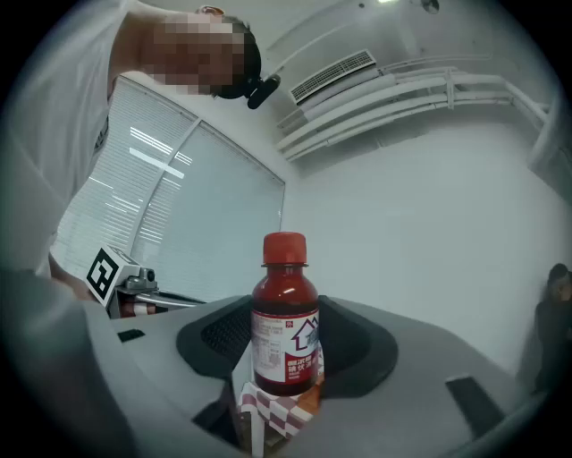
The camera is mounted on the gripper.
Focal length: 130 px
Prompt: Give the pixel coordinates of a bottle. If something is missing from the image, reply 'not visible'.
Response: (283, 309)

